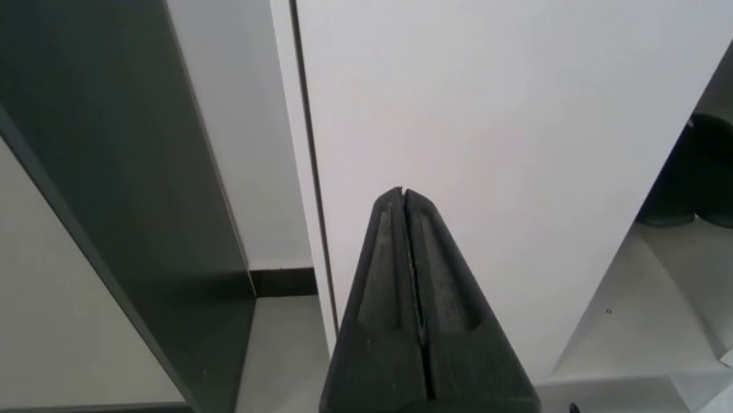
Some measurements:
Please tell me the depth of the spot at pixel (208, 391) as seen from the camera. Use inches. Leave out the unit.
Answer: 21.6
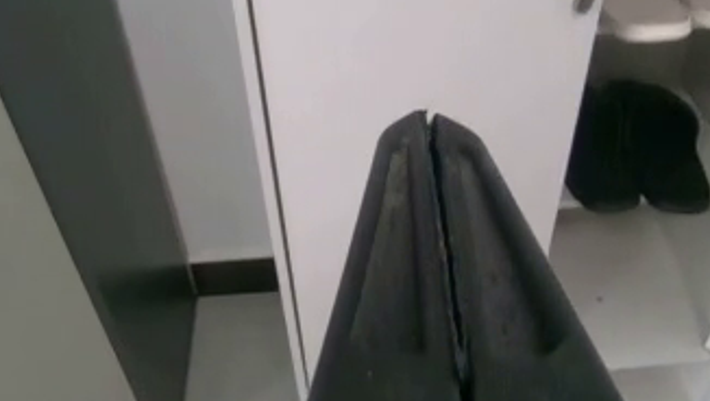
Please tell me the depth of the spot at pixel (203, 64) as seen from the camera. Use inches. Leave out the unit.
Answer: 34.0
